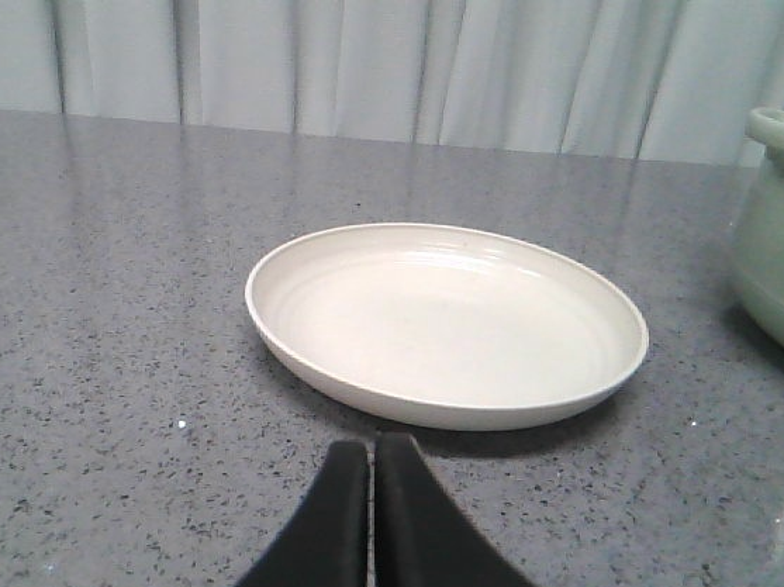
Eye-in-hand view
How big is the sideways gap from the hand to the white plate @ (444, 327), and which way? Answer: right 4.4 cm
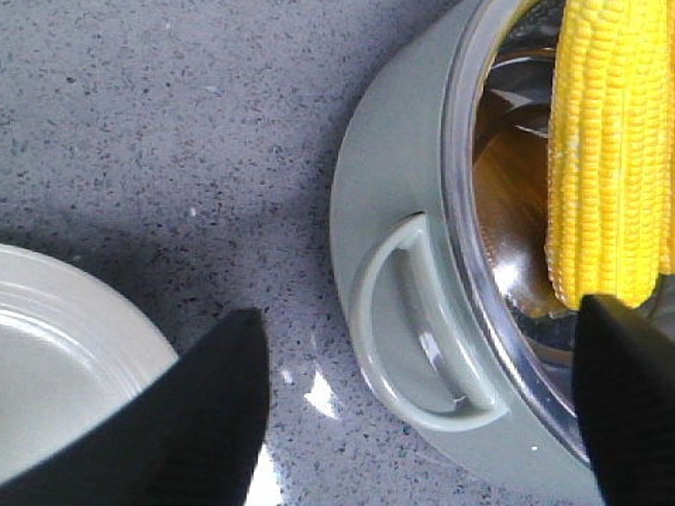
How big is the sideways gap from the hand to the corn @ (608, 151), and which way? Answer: right 7.7 cm
